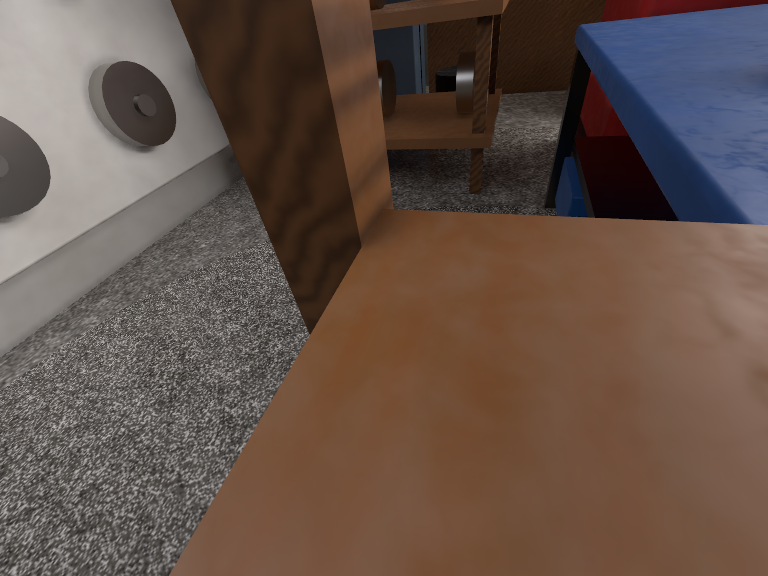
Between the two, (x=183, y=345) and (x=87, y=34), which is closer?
(x=183, y=345)

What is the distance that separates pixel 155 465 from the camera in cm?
111.0

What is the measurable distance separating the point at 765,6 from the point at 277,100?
1997 mm

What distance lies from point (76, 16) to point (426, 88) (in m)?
3.794

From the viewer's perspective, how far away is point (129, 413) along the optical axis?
4.177ft

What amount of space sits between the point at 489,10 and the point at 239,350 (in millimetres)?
1887

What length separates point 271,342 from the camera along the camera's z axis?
4.766ft

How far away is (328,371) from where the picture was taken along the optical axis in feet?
0.695

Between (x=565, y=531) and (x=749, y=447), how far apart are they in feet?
0.316

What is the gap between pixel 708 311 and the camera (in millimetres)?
210

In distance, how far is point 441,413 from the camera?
182 millimetres

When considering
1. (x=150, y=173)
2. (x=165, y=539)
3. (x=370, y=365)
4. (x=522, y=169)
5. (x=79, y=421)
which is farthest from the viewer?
(x=522, y=169)

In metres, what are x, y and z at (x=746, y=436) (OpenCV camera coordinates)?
(0.168, 0.069, 0.156)

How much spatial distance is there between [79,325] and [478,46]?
8.037 ft

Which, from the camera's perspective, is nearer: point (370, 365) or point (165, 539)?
point (370, 365)

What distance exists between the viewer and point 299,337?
145.4 cm

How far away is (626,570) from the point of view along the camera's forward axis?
12.7 centimetres

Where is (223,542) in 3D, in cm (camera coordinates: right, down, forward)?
(-7.2, 11.4, 15.0)

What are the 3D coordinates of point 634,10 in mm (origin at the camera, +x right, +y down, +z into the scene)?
(1121, -1242, 1505)

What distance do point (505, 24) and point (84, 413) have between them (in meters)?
4.534

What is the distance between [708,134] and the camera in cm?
50.8

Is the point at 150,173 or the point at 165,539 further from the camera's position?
the point at 150,173

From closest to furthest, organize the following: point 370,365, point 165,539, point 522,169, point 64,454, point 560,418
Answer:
point 560,418, point 370,365, point 165,539, point 64,454, point 522,169
